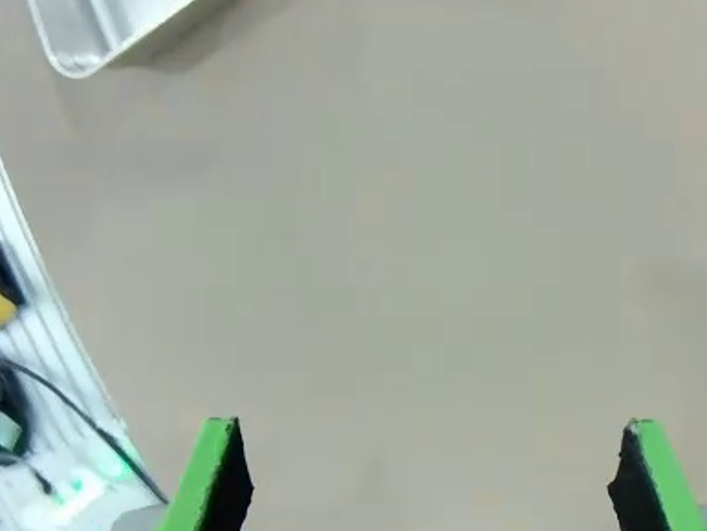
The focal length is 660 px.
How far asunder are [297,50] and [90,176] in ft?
0.53

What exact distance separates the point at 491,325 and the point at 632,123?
5.21 inches

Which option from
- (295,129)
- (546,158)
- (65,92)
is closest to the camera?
(546,158)

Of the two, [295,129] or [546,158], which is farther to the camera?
[295,129]

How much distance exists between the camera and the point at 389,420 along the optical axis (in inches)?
15.13

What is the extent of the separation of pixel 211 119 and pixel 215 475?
288 mm

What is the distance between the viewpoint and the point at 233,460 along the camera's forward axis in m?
0.13

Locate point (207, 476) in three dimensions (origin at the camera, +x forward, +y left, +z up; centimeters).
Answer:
(12.1, 2.9, -4.0)

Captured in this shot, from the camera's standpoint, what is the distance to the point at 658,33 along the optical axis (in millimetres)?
297

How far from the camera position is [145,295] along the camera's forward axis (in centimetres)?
41.4

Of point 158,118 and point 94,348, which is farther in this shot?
point 94,348

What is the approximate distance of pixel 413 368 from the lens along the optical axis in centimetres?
37.3

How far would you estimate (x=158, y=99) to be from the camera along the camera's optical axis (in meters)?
0.38

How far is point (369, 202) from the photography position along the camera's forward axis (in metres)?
0.36

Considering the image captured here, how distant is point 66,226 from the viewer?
42.2 centimetres

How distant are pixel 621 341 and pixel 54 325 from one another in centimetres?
54.4

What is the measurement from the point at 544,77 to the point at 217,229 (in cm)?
20.6

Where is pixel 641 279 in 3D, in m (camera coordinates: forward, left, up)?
(0.326, -0.152, -0.007)

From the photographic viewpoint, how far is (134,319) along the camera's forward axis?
0.42 metres

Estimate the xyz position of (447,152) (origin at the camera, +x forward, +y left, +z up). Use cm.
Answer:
(34.2, -4.9, 5.9)

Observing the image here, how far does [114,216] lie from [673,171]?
33.4 centimetres

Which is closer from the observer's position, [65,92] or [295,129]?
[295,129]

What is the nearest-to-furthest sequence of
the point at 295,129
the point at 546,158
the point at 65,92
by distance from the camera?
the point at 546,158
the point at 295,129
the point at 65,92
